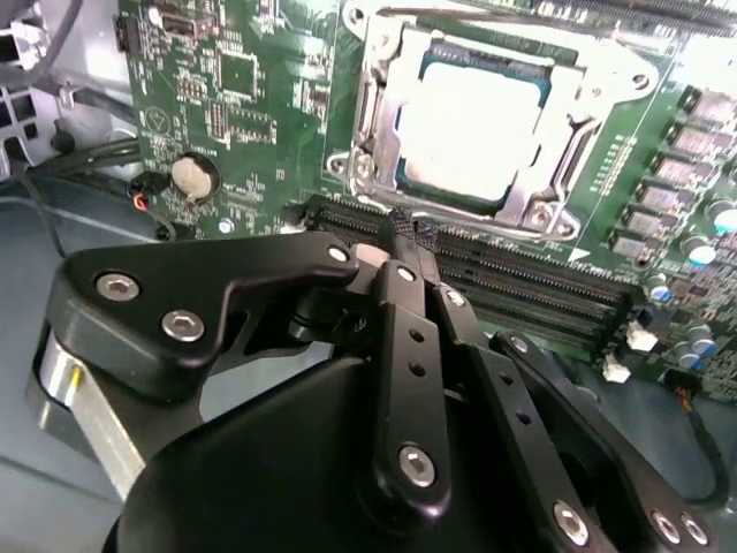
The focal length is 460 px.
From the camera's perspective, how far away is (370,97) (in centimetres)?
16.3

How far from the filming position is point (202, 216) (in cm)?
22.5

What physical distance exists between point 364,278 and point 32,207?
0.715 feet

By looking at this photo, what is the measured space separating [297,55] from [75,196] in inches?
6.49

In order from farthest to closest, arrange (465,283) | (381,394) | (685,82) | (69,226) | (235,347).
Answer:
(69,226), (465,283), (685,82), (235,347), (381,394)

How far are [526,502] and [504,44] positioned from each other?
0.134 metres

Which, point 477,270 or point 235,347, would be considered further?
point 477,270

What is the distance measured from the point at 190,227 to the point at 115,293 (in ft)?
0.555

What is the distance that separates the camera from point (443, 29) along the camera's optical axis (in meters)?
0.146

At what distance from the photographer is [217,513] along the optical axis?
53 mm

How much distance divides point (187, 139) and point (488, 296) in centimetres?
15.1

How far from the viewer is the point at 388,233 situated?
0.485ft

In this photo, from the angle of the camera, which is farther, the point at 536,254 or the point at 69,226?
the point at 69,226

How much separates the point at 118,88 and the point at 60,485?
0.173 meters

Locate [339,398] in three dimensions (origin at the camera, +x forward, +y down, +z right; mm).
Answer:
(78, 21, -5)

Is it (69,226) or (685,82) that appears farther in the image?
(69,226)

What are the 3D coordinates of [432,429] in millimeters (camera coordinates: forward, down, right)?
(70, 24, 10)

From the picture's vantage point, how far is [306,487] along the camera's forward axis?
6.1 centimetres

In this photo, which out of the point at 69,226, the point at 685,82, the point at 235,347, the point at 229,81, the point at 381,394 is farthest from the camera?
the point at 69,226

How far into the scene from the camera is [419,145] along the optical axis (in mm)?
166

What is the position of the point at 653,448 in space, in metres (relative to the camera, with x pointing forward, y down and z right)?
(0.180, 0.070, 0.115)

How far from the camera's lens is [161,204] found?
0.228 metres

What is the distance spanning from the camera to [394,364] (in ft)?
0.261
